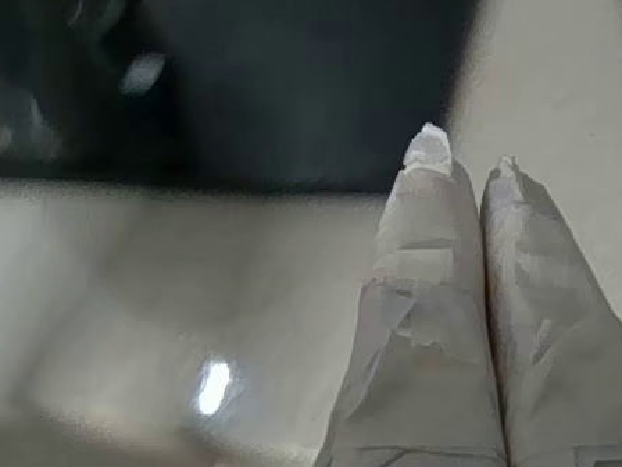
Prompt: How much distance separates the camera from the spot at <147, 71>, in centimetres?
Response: Approx. 57.8 cm.

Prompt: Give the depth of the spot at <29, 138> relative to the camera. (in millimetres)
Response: Approx. 584 mm.

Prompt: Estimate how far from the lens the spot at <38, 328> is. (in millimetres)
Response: Approx. 540 mm.

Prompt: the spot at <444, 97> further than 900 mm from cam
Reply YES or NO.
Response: NO.

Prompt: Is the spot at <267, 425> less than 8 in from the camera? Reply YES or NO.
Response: NO.

